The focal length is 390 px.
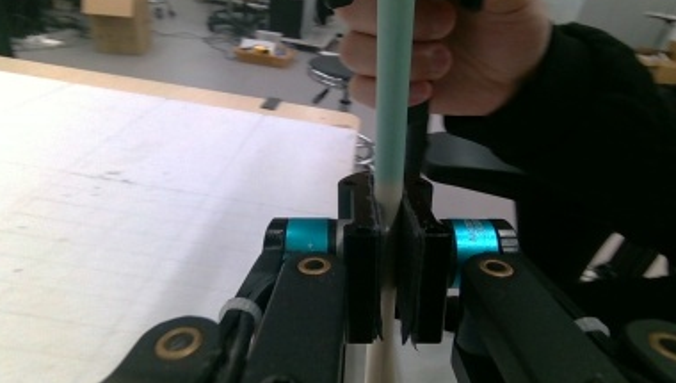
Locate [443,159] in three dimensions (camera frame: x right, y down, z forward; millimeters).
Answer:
(103, -31, 372)

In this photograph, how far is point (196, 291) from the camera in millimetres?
246

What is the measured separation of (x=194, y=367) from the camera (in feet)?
0.17

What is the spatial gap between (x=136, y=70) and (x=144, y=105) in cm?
228.0

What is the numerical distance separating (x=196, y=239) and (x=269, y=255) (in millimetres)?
222

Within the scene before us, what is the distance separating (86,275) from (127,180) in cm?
11.2

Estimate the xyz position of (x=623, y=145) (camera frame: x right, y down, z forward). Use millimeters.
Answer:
(168, -27, 223)

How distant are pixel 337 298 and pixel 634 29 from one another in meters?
5.09

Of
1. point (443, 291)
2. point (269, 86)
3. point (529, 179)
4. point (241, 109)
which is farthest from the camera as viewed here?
point (269, 86)

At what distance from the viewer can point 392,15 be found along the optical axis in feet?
0.25

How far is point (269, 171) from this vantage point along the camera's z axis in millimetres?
379

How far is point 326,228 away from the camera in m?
0.09

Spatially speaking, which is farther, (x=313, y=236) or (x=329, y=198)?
(x=329, y=198)

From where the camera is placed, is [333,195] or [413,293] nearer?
[413,293]

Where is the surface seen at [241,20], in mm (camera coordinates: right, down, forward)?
(-921, -1624, 3648)

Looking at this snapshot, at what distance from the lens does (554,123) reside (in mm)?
219

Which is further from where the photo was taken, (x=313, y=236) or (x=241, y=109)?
(x=241, y=109)

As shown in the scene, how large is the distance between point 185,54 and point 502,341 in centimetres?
316.1

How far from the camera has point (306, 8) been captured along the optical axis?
3.36m

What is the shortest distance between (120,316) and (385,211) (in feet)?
0.65

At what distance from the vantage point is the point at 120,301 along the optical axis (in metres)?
0.23

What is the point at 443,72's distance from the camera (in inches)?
6.45

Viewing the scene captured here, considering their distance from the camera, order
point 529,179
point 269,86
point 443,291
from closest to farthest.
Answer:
point 443,291, point 529,179, point 269,86
